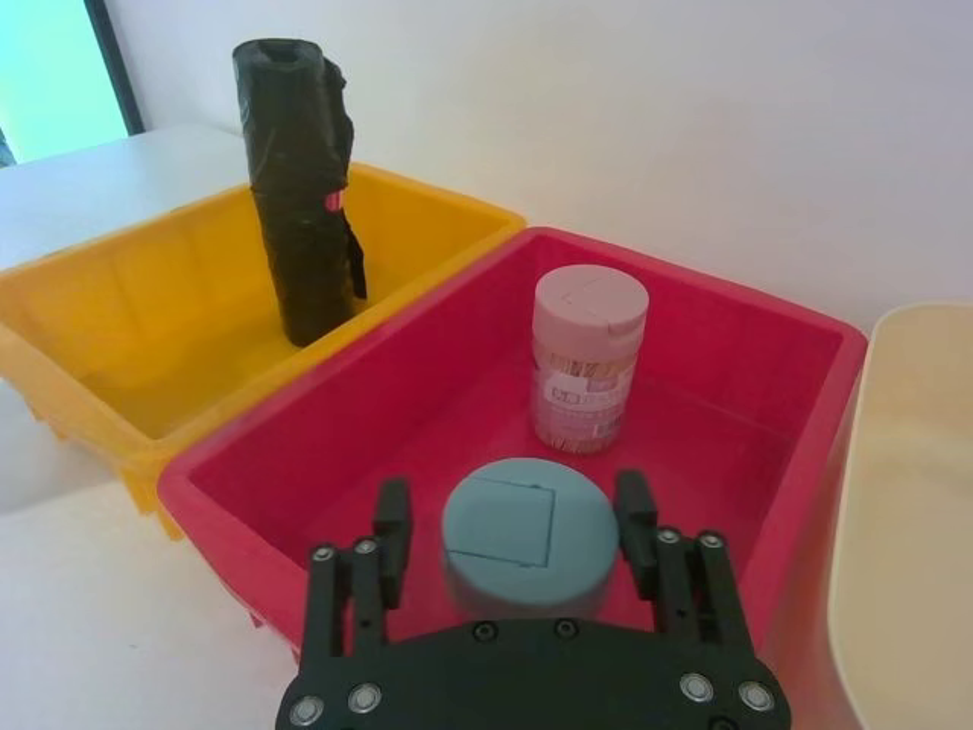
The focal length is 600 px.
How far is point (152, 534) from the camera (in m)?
0.26
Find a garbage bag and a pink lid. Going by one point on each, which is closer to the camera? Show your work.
Garbage bag: pixel (297, 183), depth ~ 29.5 cm
Pink lid: pixel (590, 307), depth ~ 25.3 cm
Compare the depths: 25.3 < 29.5
Closer: pink lid
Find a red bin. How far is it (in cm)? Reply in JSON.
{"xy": [715, 426], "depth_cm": 30.9}
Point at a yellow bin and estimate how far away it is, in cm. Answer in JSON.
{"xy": [137, 320], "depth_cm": 34.5}
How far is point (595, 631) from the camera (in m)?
0.11
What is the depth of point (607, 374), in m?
0.26
